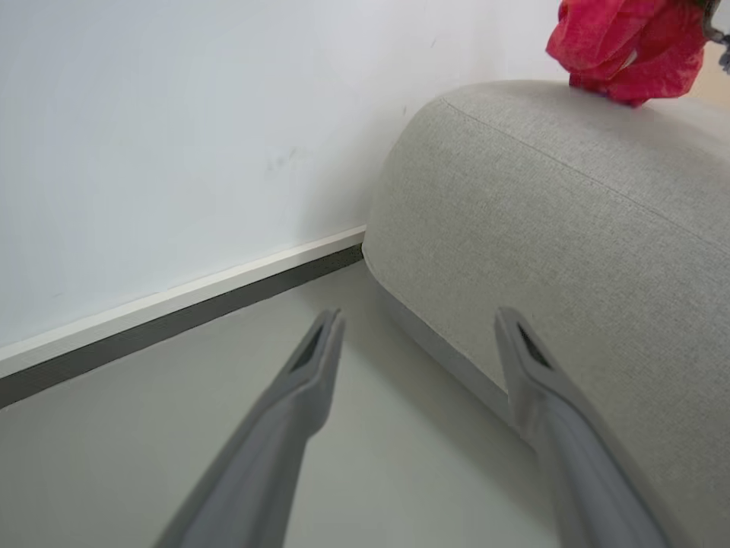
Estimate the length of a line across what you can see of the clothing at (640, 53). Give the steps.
True size ~ 13.6 cm
Edges: (548, 53), (703, 53)
Size in pixels = 703 - 548 = 155 px
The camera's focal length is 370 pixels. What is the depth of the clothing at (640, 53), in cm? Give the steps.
Depth = focal length * true size / size in pixels = 370 * 13.6 / 155 = 32.5 cm
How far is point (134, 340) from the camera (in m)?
0.413
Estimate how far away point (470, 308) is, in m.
0.379
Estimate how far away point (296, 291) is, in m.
0.564
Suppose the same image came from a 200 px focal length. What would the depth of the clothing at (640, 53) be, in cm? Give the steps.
Depth = focal length * true size / size in pixels = 200 * 13.6 / 155 = 17.5 cm
